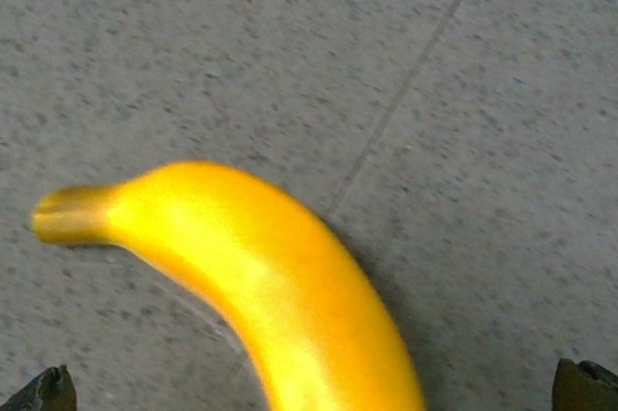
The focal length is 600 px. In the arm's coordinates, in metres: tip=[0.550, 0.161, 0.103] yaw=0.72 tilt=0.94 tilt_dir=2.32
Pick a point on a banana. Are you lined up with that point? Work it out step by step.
Banana: pixel (222, 231)
Where the gripper would land, going straight down: (286, 407)
Error right in the image: about -0.015 m
Error up in the image: about 0.042 m
Image right, in the arm's axes = (cos(yaw), sin(yaw)) = (cos(0.72), sin(0.72)) = (0.752, 0.659)
Image up, in the arm's axes = (-sin(yaw), cos(yaw)) = (-0.659, 0.752)
Move = error right * image right + error up * image up = -0.015 * (0.752, 0.659) + 0.042 * (-0.659, 0.752) = (-0.039, 0.022) m
Target = tip + move = (0.550, 0.161) + (-0.039, 0.022) = (0.511, 0.183) m
Length of the move = sqrt((-0.039)^2 + 0.022^2) = 0.045 m
Lined up (within 0.02 m)? 0.045 >= 0.02, so no
